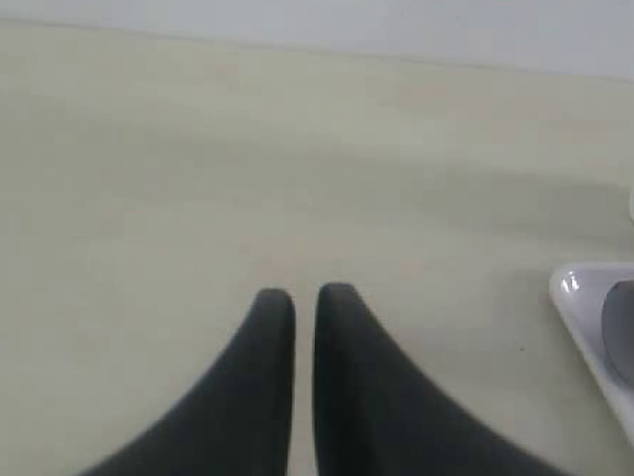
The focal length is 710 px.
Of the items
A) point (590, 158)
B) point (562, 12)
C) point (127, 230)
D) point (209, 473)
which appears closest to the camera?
point (209, 473)

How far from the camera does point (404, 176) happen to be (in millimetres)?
495

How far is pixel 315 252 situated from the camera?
418mm

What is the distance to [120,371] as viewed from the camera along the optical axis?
13.15 inches

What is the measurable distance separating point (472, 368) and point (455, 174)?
18.5 cm

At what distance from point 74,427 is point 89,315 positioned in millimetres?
68

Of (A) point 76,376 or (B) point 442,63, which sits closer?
(A) point 76,376

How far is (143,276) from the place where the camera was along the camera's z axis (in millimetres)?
387

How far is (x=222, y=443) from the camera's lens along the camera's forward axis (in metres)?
0.07

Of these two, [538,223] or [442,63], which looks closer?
[538,223]

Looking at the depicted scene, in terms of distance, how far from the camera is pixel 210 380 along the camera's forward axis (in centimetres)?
8.7

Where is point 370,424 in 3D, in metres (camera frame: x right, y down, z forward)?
(0.006, 0.019, 0.076)

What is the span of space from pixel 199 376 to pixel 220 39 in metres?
0.41

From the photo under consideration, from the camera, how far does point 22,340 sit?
1.130 ft

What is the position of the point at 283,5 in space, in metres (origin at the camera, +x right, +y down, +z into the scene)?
(-0.031, -0.215, 0.639)

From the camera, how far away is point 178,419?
0.08m

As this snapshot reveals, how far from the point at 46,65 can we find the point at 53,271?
0.906 ft

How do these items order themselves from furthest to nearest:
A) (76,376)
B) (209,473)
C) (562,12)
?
(562,12)
(76,376)
(209,473)

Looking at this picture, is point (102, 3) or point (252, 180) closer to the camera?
point (252, 180)

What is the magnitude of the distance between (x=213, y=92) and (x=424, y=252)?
24.9 centimetres

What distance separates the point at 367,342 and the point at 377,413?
0.02 meters

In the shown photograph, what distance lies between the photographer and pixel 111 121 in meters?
0.52

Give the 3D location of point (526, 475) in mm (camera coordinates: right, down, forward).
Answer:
(19, 21, 66)
